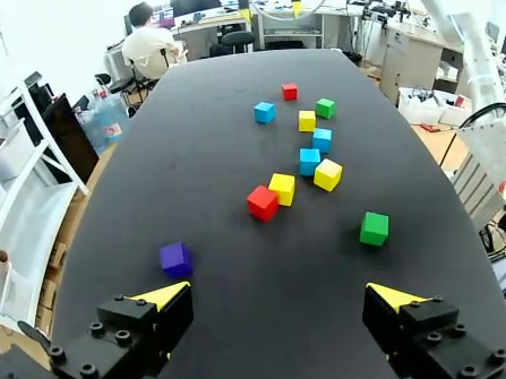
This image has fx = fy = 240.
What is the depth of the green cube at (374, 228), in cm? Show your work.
Actual span: about 4.0 cm
Edges: (372, 245), (377, 213)
Span in pixels = sqrt((377 - 372)^2 + (245 - 213)^2) = 32 px
Distance from the camera = focal length * actual span / span in pixels = 240 * 4.0 / 32 = 30.0 cm
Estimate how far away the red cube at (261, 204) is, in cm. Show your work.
Actual span: about 3.7 cm
Edges: (255, 215), (270, 191)
Span in pixels = sqrt((270 - 255)^2 + (215 - 191)^2) = 28 px
Distance from the camera = focal length * actual span / span in pixels = 240 * 3.7 / 28 = 31.7 cm
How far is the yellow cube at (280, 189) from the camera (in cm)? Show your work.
Actual span: about 4.0 cm
Edges: (279, 203), (283, 174)
Span in pixels = sqrt((283 - 279)^2 + (203 - 174)^2) = 29 px
Distance from the camera = focal length * actual span / span in pixels = 240 * 4.0 / 29 = 33.1 cm
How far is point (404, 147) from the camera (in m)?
0.41
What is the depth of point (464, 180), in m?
0.58
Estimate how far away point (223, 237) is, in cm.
30.6
